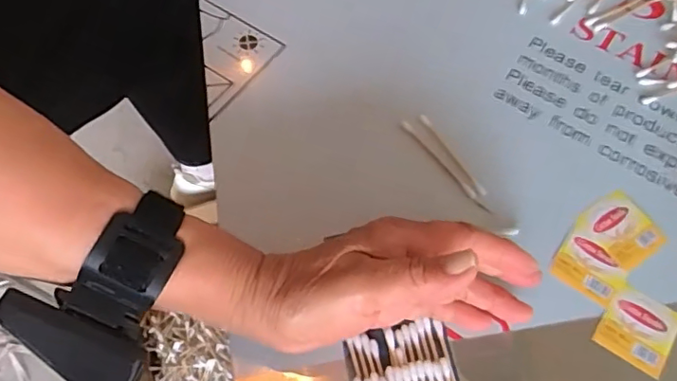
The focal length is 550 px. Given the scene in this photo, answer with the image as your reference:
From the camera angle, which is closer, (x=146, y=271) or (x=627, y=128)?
(x=146, y=271)

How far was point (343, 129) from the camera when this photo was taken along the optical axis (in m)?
0.385

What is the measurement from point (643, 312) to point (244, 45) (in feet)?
1.047

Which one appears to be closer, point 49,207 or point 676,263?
point 49,207

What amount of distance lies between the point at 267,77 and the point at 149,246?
0.187m

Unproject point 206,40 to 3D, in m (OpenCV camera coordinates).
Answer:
(-0.098, -0.111, 0.405)

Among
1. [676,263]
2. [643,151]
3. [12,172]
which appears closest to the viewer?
[12,172]

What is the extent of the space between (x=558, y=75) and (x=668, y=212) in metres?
0.121

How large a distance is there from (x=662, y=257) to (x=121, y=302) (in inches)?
12.32

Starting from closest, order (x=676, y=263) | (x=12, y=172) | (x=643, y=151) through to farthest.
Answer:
(x=12, y=172)
(x=676, y=263)
(x=643, y=151)

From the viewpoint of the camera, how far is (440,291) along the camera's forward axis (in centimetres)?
24.9

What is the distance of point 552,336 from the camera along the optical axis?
0.318 metres

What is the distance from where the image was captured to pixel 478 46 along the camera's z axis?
0.411m

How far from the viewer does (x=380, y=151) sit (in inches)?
14.89

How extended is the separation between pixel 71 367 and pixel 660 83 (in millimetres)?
411

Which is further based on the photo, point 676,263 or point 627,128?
point 627,128

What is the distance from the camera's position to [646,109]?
1.260 ft

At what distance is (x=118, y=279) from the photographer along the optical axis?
242 millimetres

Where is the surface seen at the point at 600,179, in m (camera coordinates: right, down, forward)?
(0.174, -0.007, 0.362)

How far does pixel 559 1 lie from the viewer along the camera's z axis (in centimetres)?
42.7

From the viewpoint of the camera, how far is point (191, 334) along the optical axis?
0.703 metres

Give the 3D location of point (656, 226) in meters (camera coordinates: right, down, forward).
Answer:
(0.203, 0.023, 0.348)

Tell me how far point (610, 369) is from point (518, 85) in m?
0.197
